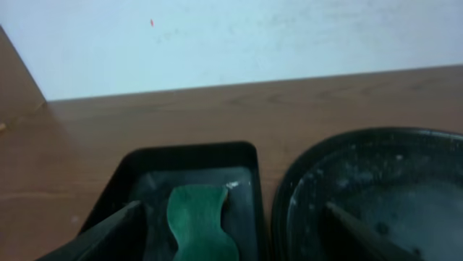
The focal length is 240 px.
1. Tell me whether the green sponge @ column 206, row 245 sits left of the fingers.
yes
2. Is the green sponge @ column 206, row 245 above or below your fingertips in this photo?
below
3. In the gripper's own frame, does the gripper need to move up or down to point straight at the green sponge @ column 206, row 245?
down
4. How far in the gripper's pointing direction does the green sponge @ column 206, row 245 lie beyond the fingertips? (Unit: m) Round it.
0.08
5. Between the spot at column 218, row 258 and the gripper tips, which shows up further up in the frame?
the gripper tips
